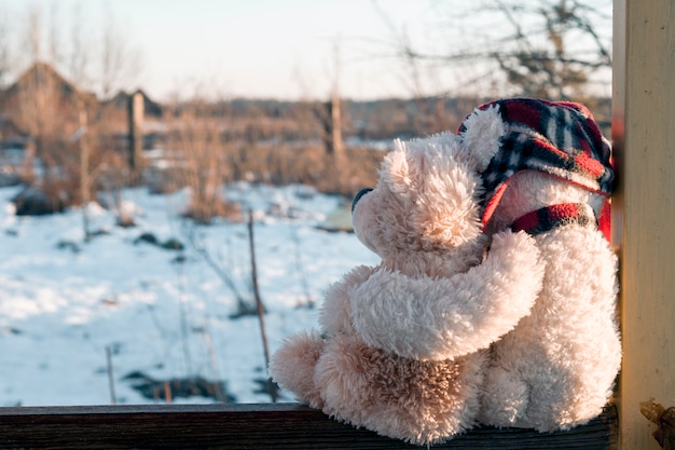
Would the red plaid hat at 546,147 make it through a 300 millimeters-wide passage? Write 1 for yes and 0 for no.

1

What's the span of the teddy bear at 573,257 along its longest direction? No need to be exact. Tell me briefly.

close to 258 millimeters

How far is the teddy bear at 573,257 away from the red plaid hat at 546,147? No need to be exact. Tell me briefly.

Around 89 millimeters, point to point.

